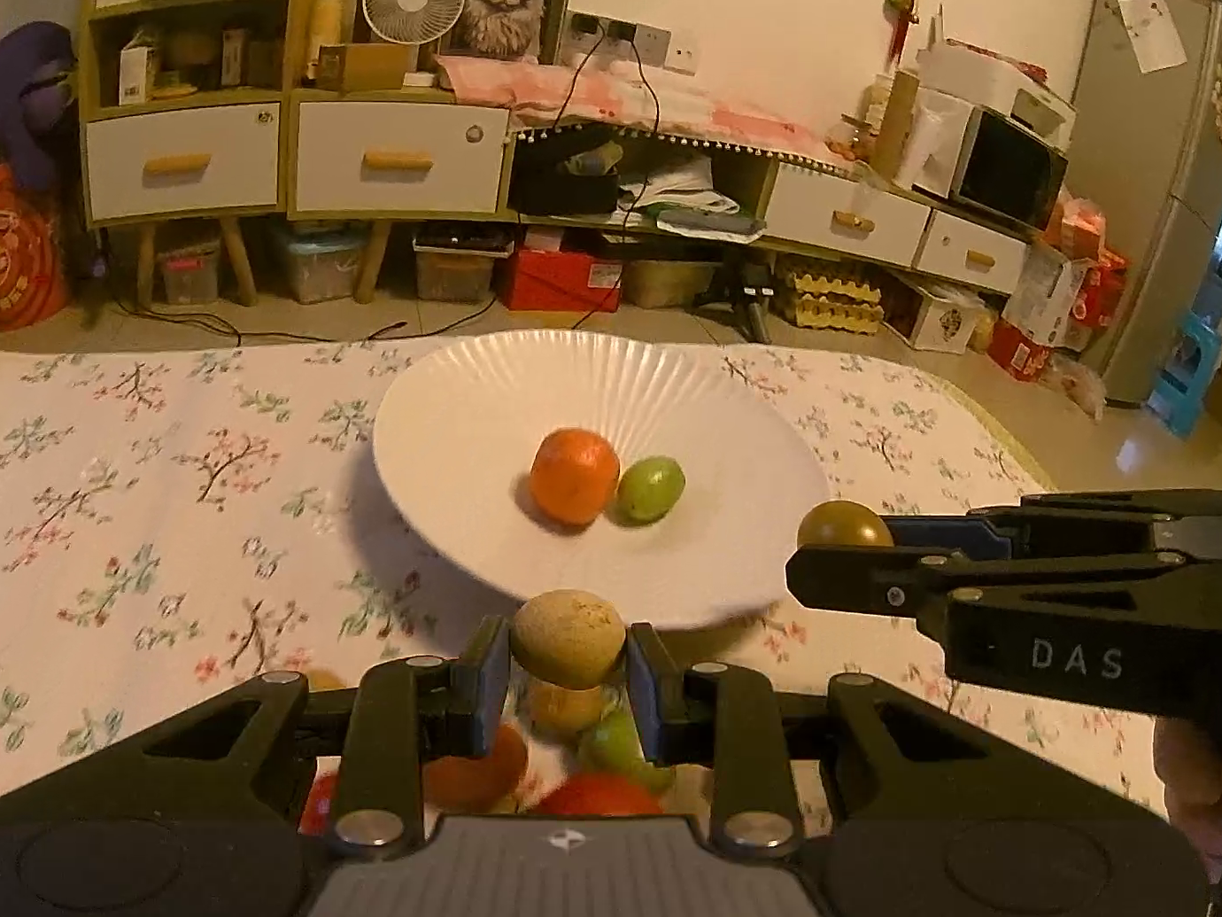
Vertically in the image, from the green fruit at (650, 487) to the tan round fruit at (568, 638): up or down?
down
Which direction on screen, down or up, brings the tan round fruit at (568, 638) to the white plate at (444, 446)?
up
Left or right: which way does the green fruit at (650, 487) travel to reach the white plate at (444, 446) in this shot?
left
